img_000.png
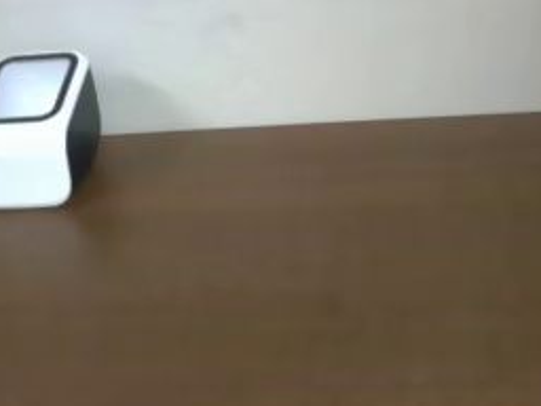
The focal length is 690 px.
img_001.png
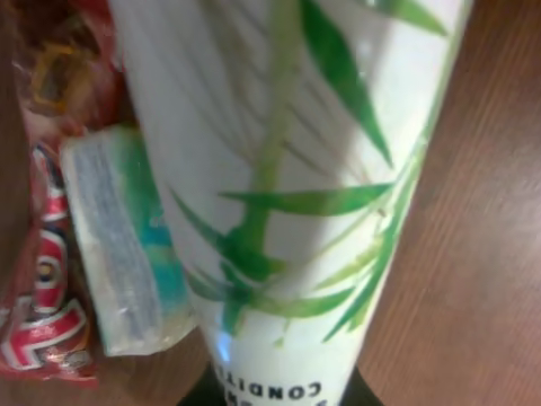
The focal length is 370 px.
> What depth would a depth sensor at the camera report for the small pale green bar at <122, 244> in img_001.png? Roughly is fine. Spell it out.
twelve centimetres
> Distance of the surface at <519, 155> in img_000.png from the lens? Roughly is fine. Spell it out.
fifty-four centimetres
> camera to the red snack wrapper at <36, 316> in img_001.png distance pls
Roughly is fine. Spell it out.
fourteen centimetres
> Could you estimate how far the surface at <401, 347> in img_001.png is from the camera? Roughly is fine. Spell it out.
sixteen centimetres
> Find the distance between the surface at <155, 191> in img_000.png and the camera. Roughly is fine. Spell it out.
fifty-four centimetres
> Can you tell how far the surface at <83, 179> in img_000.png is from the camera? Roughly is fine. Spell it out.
fifty-six centimetres
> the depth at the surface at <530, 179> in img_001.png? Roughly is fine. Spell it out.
fifteen centimetres
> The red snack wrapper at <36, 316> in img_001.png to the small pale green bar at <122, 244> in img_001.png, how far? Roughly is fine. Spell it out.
five centimetres
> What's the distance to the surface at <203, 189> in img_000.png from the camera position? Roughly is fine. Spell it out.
fifty-four centimetres
